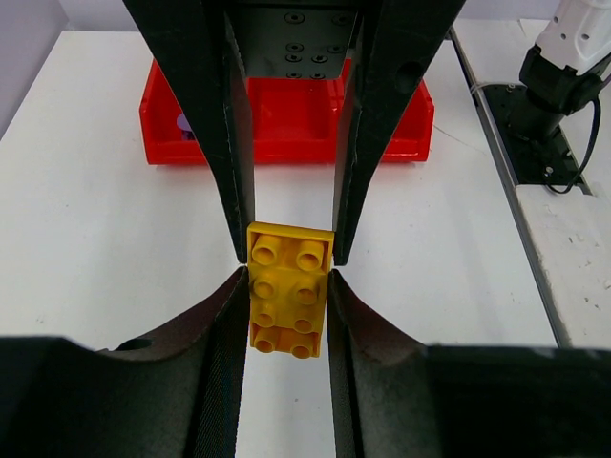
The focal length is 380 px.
the yellow lego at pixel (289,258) camera depth: 13.9 cm
